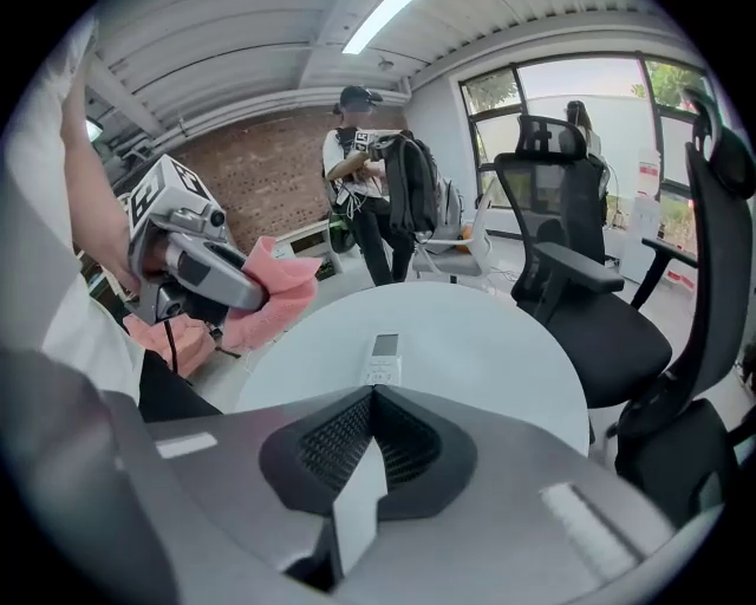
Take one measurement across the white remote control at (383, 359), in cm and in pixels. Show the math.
Physical size ≈ 4.4 cm
Edges: (369, 359), (401, 359)
Apparent size = 401 − 369 = 32 px
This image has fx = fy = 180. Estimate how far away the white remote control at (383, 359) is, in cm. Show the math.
Distance = focal length × physical size / apparent size = 180 × 4.4 / 32 = 24.8 cm
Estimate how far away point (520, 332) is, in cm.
22.0
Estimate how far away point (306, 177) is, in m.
2.26
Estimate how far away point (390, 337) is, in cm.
27.4
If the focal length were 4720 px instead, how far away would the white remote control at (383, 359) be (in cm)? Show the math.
Distance = focal length × physical size / apparent size = 4720 × 4.4 / 32 = 649.0 cm
